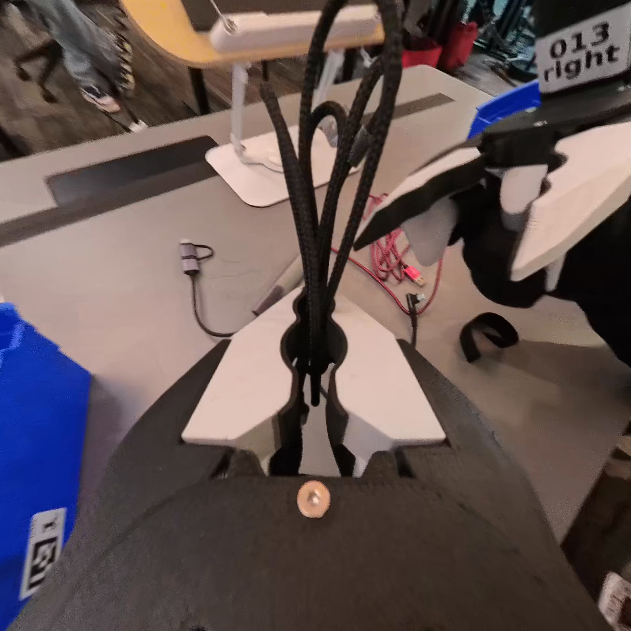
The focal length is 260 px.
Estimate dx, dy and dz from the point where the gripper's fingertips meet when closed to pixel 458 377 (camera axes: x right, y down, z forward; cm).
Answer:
(15.1, 8.1, 12.9)

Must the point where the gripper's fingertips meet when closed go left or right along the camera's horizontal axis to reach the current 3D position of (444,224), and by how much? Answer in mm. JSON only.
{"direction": "right", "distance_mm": 84}

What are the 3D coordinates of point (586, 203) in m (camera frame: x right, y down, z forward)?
(0.093, -0.038, 0.091)

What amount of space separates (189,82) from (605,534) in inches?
118.70

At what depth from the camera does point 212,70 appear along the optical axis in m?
2.252

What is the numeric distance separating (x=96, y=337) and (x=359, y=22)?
456mm

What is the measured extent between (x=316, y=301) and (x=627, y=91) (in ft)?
0.617

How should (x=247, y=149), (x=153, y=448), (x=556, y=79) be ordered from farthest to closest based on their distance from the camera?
(x=247, y=149) → (x=556, y=79) → (x=153, y=448)

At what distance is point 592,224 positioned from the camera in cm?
9.2

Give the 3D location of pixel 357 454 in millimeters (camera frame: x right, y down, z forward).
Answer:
(12, 39, 74)

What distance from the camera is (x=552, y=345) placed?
309 mm

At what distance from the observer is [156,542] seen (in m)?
0.044

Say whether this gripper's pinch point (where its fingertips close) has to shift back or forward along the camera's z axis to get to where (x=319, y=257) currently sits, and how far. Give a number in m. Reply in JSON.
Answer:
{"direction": "back", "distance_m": 0.049}

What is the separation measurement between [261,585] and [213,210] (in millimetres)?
412

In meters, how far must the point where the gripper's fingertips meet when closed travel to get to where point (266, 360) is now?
0.074

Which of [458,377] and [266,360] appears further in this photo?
[458,377]

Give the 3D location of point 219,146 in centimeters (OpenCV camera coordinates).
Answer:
(-16.7, -29.5, 46.2)

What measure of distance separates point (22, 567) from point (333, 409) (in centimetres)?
21.9

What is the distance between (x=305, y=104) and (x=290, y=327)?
0.081m

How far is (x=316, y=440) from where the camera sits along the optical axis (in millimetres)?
239

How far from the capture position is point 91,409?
0.237m

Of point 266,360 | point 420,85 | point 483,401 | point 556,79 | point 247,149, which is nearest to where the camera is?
point 266,360

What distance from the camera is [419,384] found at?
0.077 m

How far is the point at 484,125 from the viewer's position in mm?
387

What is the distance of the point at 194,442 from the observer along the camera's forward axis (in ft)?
0.206

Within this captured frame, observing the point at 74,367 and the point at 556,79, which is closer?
the point at 556,79

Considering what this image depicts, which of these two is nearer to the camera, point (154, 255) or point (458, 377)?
point (458, 377)
